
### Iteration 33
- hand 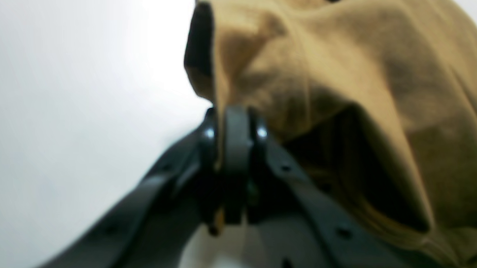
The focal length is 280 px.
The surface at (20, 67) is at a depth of 18 centimeters.
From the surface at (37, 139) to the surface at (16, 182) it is 3 centimeters.
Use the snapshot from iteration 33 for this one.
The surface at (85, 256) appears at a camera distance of 5 centimeters.

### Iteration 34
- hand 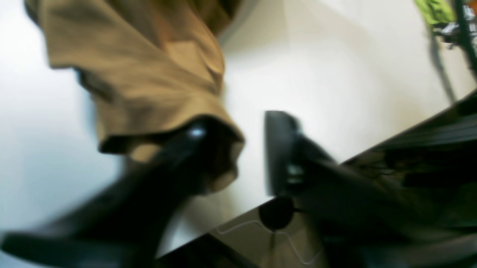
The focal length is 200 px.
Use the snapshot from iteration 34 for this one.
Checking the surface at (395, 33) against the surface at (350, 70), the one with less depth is the surface at (350, 70).
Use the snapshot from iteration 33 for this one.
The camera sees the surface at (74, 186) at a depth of 16 centimeters.

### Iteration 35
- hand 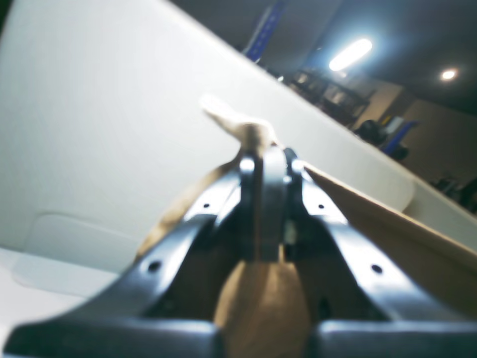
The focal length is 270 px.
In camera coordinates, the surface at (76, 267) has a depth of 52 centimeters.
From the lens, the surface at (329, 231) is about 7 centimeters away.
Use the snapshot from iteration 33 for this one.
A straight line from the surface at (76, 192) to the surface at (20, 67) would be 9 centimeters long.
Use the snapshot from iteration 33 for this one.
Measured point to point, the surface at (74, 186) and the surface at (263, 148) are 13 centimeters apart.
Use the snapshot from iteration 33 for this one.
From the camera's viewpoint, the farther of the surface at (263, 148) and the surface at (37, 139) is the surface at (37, 139).
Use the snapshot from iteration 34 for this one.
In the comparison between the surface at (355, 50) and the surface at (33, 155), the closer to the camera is the surface at (33, 155).
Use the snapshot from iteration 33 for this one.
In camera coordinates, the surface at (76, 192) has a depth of 16 centimeters.
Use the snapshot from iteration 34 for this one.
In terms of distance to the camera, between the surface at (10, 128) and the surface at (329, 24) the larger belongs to the surface at (329, 24).
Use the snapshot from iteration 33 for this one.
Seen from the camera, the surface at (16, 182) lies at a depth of 16 centimeters.
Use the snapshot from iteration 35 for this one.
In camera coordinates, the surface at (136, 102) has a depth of 43 centimeters.
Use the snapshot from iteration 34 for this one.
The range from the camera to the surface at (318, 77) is 27 centimeters.
